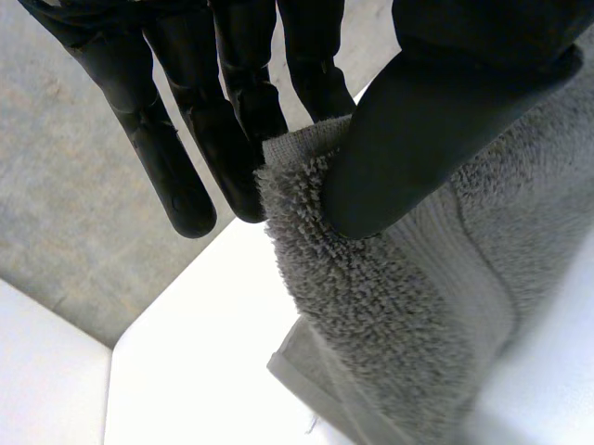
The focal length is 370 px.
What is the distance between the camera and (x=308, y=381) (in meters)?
0.34

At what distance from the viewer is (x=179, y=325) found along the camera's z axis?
625 mm

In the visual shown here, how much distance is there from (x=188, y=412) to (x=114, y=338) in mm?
387

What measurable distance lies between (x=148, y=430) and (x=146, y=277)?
0.36 metres

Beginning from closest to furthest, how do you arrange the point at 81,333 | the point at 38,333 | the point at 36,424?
1. the point at 36,424
2. the point at 38,333
3. the point at 81,333

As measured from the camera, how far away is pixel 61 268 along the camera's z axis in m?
0.70

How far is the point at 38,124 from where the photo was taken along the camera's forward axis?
25.43 inches

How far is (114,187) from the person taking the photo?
715 mm

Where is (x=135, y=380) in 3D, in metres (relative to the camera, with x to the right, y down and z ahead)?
(-0.265, 0.253, 0.589)

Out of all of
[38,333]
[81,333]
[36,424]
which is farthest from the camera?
[81,333]

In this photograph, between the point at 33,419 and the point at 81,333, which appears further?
the point at 81,333

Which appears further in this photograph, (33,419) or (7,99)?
(7,99)

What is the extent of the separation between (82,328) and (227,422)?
473mm

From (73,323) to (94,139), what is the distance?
1.207ft

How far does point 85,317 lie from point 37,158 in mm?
324

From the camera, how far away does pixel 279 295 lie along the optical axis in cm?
53.7

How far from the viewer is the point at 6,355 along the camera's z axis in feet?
1.70

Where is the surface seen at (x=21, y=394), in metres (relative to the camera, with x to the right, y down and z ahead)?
(-0.369, 0.226, 0.483)

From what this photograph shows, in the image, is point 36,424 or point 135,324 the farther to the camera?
point 135,324

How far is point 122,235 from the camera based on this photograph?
737mm

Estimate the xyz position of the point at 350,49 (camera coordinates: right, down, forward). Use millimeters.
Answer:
(125, -421, 866)

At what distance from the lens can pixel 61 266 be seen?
0.70 meters

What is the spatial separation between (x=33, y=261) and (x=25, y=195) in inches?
4.99
